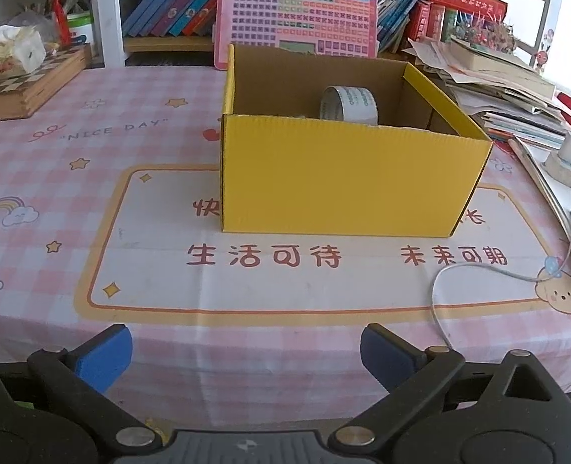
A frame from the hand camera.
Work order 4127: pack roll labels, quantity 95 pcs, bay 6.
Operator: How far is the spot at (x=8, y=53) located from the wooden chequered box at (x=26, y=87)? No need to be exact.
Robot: The spot at (x=8, y=53) and the wooden chequered box at (x=26, y=87) are 9 cm apart.
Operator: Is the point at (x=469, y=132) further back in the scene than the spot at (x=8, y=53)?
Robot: no
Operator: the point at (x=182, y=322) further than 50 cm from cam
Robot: no
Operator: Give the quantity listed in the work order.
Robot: 95 pcs
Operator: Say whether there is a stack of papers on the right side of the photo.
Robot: Yes, papers are stacked on the right side.
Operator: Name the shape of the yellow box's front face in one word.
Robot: Rectangle
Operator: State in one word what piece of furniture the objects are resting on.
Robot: Table
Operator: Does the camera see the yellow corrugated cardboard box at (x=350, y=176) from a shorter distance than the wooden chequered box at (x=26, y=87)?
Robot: yes
